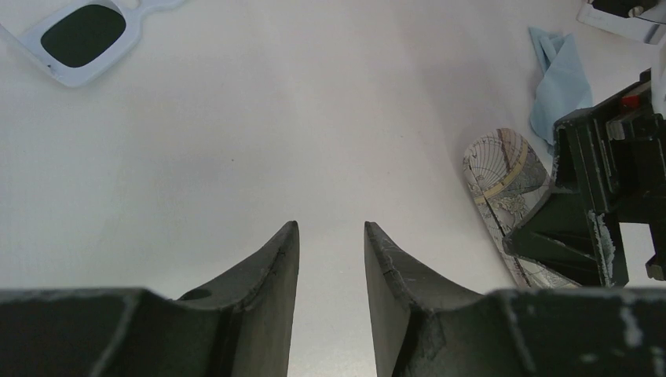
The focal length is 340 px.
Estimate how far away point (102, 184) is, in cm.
20.7
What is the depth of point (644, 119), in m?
0.150
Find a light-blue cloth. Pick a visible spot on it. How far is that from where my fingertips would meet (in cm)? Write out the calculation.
Where the fingertips would meet: pixel (330, 230), depth ≈ 14.9 cm
Light-blue cloth: pixel (562, 89), depth ≈ 30.6 cm
Forward = object depth - fingertip depth = 30.6 - 14.9 = 15.7 cm
Right of the fingertips ≈ 20.9 cm
Down from the fingertips ≈ -11.0 cm
Straight-line distance = √(forward² + right² + down²) = √(15.7² + 20.9² + (-11.0)²) = 28.4 cm
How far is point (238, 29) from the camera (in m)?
0.249
